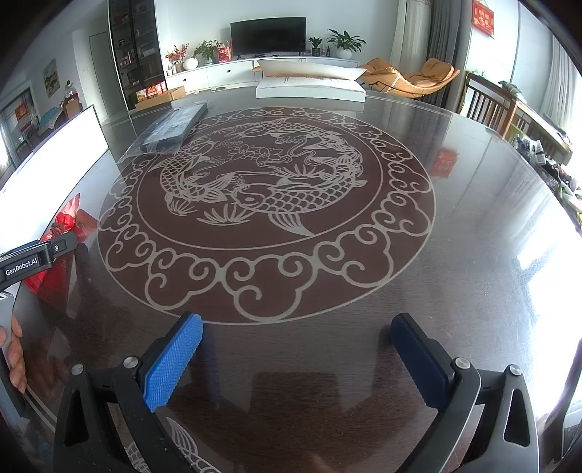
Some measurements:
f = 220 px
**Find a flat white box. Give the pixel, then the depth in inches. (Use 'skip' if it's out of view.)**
(309, 89), 13.0 in

